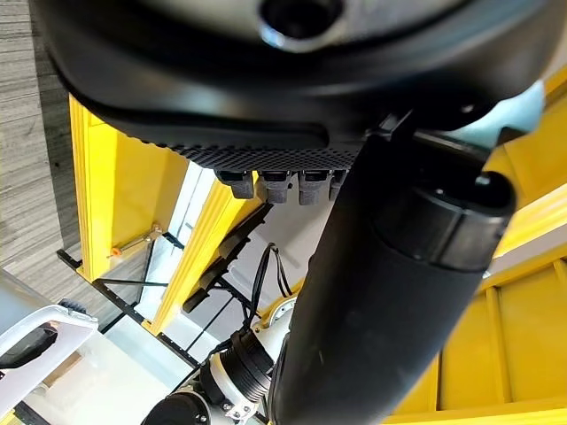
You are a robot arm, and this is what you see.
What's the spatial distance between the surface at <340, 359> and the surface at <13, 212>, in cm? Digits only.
124.5

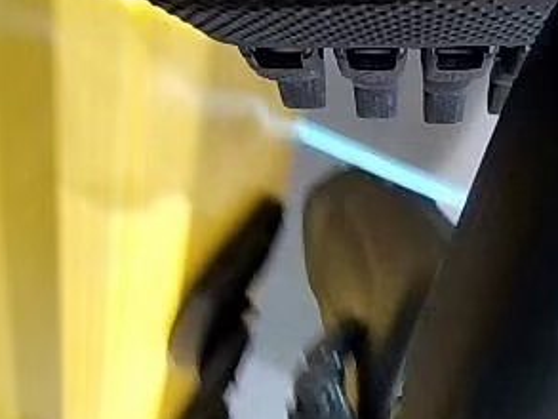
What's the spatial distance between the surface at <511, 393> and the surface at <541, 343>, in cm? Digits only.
0.9

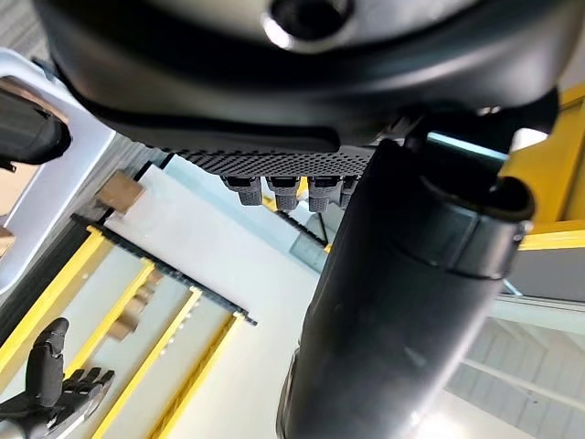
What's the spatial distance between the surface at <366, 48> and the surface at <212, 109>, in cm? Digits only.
2.9

